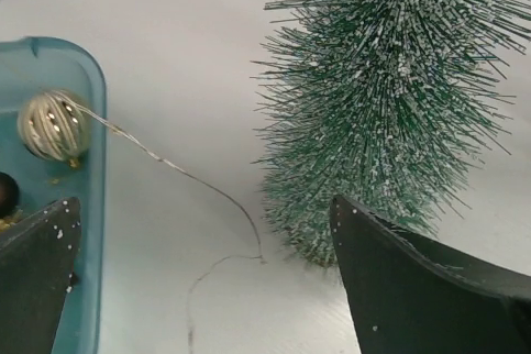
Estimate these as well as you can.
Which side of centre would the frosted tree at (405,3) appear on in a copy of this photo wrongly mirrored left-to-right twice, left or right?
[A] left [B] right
[B] right

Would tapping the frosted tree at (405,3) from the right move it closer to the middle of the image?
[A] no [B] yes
[B] yes

